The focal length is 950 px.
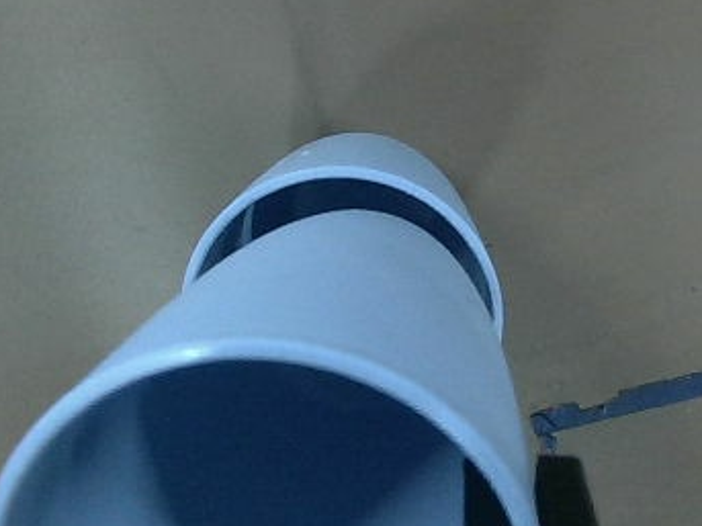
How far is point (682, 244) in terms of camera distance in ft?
1.071

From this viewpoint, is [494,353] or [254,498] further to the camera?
[254,498]

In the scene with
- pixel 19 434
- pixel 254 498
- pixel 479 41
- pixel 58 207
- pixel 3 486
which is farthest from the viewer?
pixel 19 434

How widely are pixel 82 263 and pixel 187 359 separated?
0.230m

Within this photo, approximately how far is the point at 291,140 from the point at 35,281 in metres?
0.105

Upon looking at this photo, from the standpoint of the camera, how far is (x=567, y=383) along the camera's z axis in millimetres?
348

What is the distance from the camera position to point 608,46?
1.003ft

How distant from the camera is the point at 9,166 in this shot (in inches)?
13.32

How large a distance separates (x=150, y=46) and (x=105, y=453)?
18.4 cm

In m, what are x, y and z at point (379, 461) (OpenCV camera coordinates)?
(0.007, 0.044, 0.218)

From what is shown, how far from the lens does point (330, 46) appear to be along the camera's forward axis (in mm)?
314

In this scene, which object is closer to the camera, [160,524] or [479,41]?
[160,524]

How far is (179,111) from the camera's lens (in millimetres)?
327

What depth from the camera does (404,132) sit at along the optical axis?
0.322 m

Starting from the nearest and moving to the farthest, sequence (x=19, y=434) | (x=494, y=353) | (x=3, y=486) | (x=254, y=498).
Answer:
(x=3, y=486) → (x=494, y=353) → (x=254, y=498) → (x=19, y=434)

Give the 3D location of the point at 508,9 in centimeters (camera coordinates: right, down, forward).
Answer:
(5.2, -8.4, 30.5)

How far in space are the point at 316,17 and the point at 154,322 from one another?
0.183m

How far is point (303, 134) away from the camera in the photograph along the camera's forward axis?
12.80 inches

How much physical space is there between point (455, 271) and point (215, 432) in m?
0.060

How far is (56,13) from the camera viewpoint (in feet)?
1.047

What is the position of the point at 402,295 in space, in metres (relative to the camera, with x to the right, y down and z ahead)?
(0.009, 0.005, 0.160)

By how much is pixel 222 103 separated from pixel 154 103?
23 mm

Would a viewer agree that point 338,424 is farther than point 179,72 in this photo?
No
